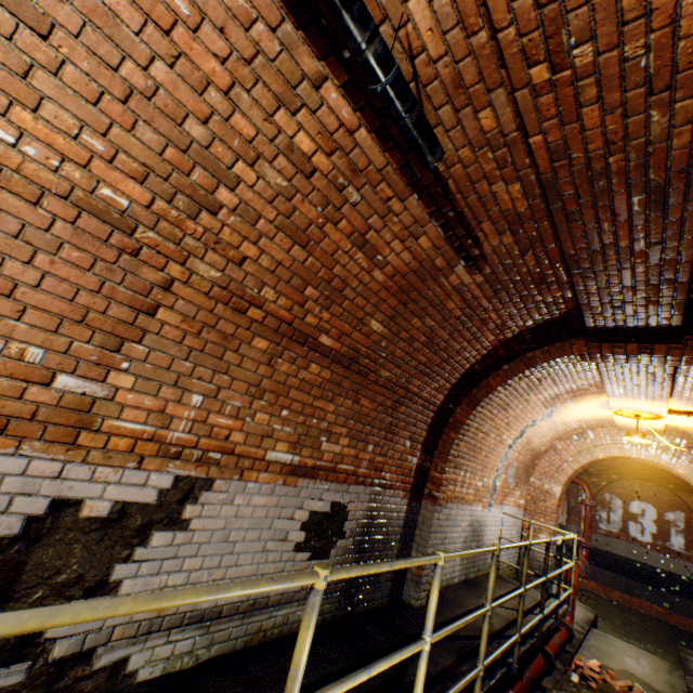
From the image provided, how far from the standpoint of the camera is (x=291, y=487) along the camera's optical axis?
3.18m

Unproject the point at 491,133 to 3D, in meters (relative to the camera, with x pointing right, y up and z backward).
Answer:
(0.91, 1.33, -2.17)

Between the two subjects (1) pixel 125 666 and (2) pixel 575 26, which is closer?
(2) pixel 575 26

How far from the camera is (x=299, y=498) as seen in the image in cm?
325

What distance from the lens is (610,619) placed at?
53.6 ft

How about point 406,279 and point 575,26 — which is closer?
point 575,26

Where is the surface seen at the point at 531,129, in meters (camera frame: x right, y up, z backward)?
(1.07, 1.26, -2.01)

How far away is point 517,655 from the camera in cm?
384

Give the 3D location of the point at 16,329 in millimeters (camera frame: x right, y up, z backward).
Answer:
(-1660, 84, -1744)

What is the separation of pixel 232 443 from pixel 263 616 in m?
1.62

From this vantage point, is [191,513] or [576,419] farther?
[576,419]

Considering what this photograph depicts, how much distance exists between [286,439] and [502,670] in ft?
11.0

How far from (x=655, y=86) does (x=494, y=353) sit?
3.33m

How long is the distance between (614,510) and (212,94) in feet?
84.2

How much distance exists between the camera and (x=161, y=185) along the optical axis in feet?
6.35

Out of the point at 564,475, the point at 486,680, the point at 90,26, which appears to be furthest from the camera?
the point at 564,475

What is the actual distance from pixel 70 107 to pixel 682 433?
10.6m

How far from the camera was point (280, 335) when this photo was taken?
111 inches

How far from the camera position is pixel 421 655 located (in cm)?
222

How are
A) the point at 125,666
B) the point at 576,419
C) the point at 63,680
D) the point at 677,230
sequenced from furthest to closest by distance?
the point at 576,419 > the point at 677,230 > the point at 125,666 > the point at 63,680

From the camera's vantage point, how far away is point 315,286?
110 inches

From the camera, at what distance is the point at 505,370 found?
4961 millimetres

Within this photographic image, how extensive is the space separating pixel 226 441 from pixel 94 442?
33.7 inches
